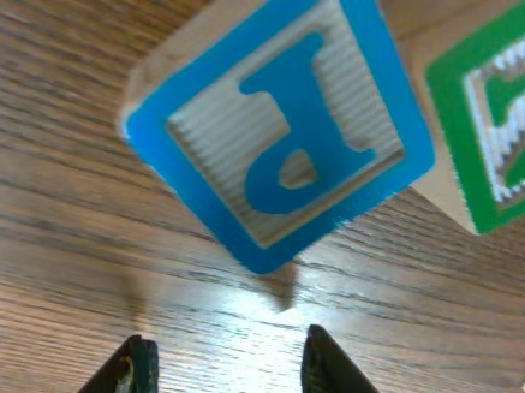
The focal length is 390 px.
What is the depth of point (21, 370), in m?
0.102
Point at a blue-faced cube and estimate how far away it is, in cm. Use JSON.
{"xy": [272, 119], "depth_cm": 4.5}
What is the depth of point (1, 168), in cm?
7.5
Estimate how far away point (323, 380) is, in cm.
8.0
